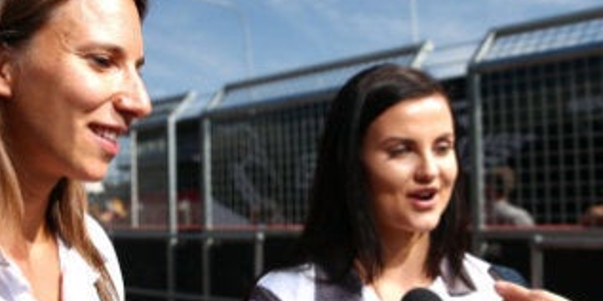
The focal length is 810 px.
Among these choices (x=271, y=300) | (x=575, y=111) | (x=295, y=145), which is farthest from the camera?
(x=295, y=145)

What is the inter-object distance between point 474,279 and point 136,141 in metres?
7.30

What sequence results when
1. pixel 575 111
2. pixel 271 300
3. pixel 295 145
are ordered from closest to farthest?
1. pixel 271 300
2. pixel 575 111
3. pixel 295 145

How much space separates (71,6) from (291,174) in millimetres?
6104

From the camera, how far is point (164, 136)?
925 cm

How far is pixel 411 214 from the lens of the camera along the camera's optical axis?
2625 millimetres

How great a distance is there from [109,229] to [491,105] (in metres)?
5.45

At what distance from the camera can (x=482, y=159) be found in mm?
6303

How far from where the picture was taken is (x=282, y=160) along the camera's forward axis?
25.8ft

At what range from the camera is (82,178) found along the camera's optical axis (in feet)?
5.72

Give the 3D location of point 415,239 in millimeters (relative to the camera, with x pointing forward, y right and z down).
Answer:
(2781, 379, 298)

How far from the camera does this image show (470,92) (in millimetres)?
6404

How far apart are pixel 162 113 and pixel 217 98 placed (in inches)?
34.4

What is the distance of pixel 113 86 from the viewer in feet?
5.71

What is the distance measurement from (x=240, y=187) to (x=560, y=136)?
3495 mm

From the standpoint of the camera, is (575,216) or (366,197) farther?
(575,216)

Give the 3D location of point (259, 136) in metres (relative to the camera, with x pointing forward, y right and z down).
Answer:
(8.16, -0.42, -0.14)

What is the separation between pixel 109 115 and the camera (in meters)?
1.74

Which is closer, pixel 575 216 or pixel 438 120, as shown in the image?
pixel 438 120

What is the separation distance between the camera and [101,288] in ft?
6.65

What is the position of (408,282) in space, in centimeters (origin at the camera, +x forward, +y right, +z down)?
(269, 34, 43)

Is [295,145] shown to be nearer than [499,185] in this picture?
No

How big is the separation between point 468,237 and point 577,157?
129 inches
